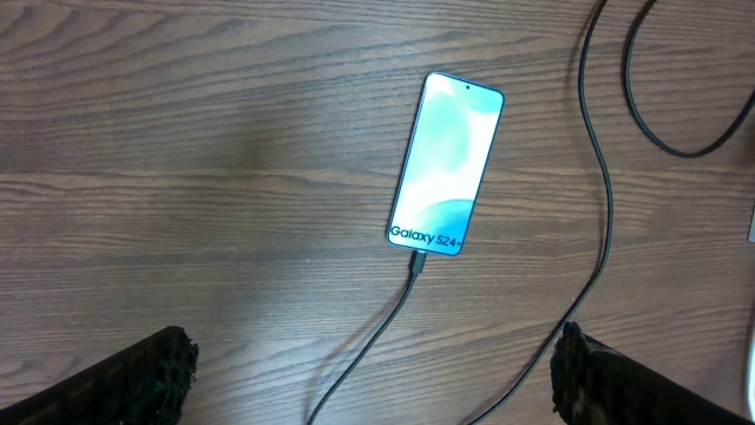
| the phone at [460, 111] max extent | 158 millimeters |
| the phone at [460, 111] width estimate | 73 millimeters |
| camera depth of the phone at [460, 111] | 340 millimeters |
